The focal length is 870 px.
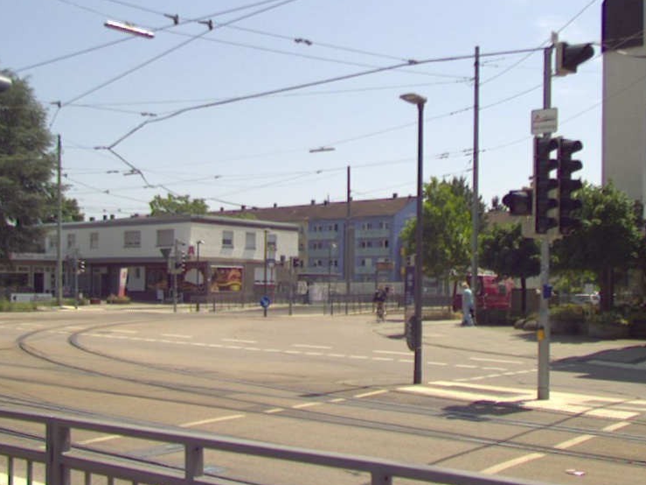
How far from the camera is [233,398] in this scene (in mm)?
11351

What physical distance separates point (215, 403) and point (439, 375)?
5.64 metres

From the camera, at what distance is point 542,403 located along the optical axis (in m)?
11.5

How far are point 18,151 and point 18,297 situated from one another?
996cm

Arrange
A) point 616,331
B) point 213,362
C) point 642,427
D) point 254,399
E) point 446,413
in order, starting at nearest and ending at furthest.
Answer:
point 642,427
point 446,413
point 254,399
point 213,362
point 616,331

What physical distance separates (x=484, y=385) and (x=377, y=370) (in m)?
2.79

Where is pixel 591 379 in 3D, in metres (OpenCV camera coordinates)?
(4.66, 2.34, 15.53)

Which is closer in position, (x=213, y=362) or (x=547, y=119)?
(x=547, y=119)

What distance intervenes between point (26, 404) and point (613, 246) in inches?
845

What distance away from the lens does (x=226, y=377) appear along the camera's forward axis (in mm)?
14016

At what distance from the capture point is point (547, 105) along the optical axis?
12836 mm

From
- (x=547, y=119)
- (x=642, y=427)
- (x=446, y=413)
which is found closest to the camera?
(x=642, y=427)

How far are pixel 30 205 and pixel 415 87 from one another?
52268 mm

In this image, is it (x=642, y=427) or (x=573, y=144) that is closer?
(x=642, y=427)

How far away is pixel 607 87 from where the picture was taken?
3320 centimetres

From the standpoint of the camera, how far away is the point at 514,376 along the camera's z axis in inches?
624

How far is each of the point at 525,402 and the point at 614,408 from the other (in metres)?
1.09

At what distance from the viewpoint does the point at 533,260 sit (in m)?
35.9

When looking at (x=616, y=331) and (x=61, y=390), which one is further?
(x=616, y=331)

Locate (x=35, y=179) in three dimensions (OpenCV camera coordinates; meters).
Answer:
(-21.13, -4.42, 62.84)

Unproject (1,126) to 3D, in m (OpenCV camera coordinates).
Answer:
(-23.30, -8.16, 61.94)

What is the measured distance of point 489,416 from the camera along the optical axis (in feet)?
34.3

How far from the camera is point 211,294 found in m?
71.3
